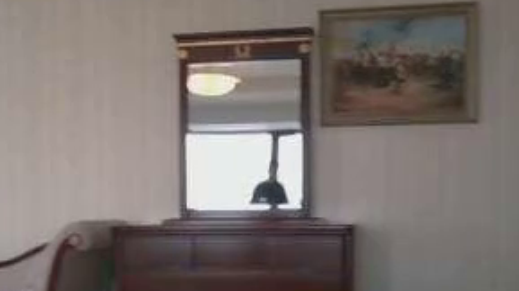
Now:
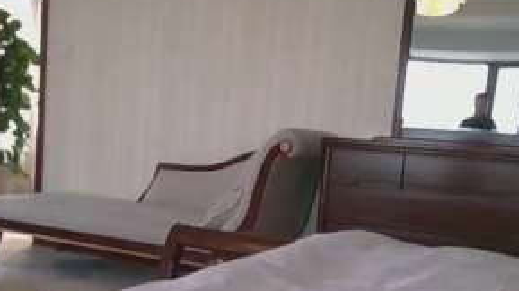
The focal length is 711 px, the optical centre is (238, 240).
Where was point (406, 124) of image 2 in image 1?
[192, 206]
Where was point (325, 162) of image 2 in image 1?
[117, 250]
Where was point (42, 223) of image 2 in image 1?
out of view
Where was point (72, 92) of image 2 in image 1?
out of view
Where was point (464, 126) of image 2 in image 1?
[246, 203]
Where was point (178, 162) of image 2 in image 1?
out of view
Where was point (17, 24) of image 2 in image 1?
out of view
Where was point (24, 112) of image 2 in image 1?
out of view
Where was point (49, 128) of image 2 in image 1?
out of view
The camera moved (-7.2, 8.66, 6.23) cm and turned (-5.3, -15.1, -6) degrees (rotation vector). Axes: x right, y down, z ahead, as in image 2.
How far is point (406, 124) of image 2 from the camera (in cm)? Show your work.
Match in image 1: (192, 206)
Lens distortion: small
Corrected for the turn = (192, 206) rotated by (5.3, 15.1, 6) degrees = (389, 143)
Parallax in y = 143 - 124 = 19 px
Pixels from centre = 143 - 240 = -97 px
Depth = (focal length · move down - pixels from centre · move ahead) / parallax = (711 · 8.66 - (-97) · 6.23) / 19 = (6157.26 - (-604.31)) / 19 = 6761.57 / 19 = 355.9 cm
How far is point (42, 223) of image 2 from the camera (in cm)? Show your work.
Match in image 1: out of view, so can't triangulate
Estimated depth ≈ 367.5 cm
